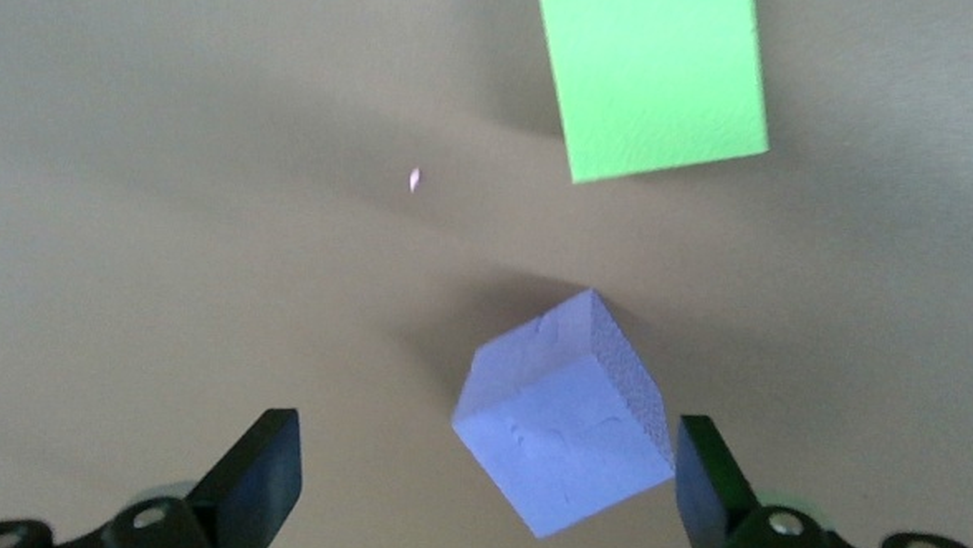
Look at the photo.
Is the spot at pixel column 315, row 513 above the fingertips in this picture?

no

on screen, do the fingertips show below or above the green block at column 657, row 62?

below

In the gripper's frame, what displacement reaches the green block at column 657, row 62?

right: 5.0 cm, up: 10.3 cm, forward: 4.3 cm

